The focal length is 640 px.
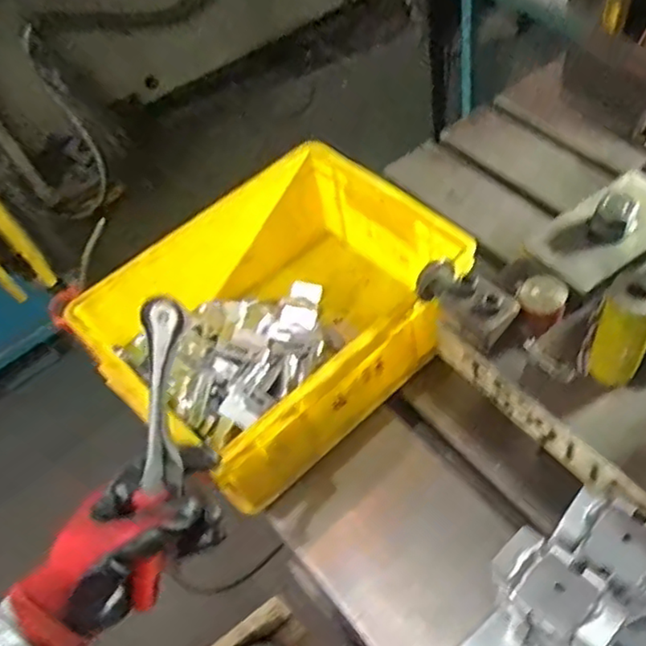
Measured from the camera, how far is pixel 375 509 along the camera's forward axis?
610 millimetres

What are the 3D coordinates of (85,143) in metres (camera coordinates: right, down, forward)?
(-0.878, -0.660, 2.574)

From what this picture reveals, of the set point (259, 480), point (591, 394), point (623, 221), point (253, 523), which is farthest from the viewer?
point (253, 523)

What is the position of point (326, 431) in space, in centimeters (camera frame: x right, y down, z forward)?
(0.4, 11.0, 63.7)

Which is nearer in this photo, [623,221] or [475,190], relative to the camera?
[623,221]

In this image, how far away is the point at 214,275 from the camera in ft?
2.510

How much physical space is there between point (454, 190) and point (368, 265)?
0.188m

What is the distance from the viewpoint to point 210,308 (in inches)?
30.24

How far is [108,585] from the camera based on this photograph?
41.7 centimetres

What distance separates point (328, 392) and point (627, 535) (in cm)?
28.2

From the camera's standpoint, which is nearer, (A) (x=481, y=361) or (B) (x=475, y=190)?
(A) (x=481, y=361)

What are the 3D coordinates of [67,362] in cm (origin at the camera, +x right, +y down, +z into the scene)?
(-83.4, 13.9, 219.6)

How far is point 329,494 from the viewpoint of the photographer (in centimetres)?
62.7

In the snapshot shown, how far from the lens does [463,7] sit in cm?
155.4

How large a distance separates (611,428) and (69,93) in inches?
94.67

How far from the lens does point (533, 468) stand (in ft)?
1.996

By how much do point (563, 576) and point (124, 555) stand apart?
300 mm

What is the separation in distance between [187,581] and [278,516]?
114.6 cm

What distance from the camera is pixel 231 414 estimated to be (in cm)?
60.7

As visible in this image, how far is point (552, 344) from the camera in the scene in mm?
534

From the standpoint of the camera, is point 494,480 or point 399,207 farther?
point 399,207

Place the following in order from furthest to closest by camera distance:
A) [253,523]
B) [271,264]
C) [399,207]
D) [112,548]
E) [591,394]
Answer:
1. [253,523]
2. [271,264]
3. [399,207]
4. [591,394]
5. [112,548]

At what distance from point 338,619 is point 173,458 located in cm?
44.7
